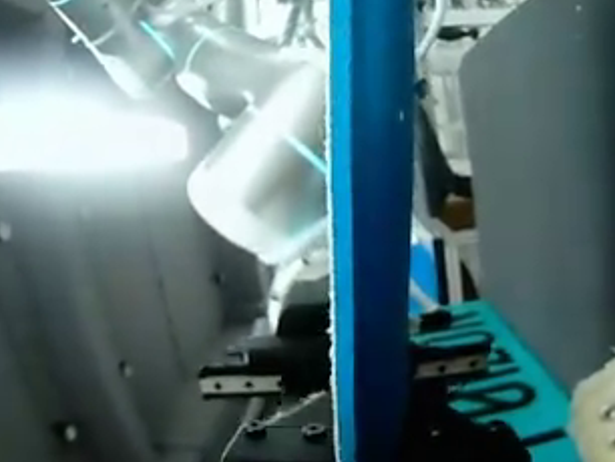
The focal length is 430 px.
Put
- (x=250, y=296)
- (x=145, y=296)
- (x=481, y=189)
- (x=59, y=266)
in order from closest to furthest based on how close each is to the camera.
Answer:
1. (x=481, y=189)
2. (x=59, y=266)
3. (x=145, y=296)
4. (x=250, y=296)

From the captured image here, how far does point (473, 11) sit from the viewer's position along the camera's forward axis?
107.1 centimetres

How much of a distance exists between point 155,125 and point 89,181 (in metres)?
0.78

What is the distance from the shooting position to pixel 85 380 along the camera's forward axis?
3.12 metres

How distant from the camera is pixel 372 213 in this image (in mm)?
62

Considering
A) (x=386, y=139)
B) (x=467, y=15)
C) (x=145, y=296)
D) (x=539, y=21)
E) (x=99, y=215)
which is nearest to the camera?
(x=386, y=139)

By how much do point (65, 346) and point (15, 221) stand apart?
1070 mm

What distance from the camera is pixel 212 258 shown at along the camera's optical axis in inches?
223.67

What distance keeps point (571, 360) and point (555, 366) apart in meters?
0.04

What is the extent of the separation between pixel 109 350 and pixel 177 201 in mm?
2012

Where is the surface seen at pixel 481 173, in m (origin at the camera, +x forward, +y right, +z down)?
(0.541, 0.235, -0.079)

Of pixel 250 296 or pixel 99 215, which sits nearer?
pixel 99 215

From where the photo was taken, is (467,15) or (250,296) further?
(250,296)

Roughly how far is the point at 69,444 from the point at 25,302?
1.23 metres

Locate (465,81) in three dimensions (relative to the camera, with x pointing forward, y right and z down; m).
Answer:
(0.545, 0.217, -0.214)

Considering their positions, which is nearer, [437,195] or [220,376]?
[220,376]

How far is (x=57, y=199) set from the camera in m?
2.98

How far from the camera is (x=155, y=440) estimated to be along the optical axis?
3880mm

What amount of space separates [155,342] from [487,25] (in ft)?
13.69

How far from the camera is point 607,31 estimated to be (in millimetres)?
194

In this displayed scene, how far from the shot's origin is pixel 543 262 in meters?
0.36

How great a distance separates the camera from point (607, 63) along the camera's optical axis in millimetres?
204

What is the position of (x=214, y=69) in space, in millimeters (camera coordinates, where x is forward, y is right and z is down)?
(420, -103, -169)
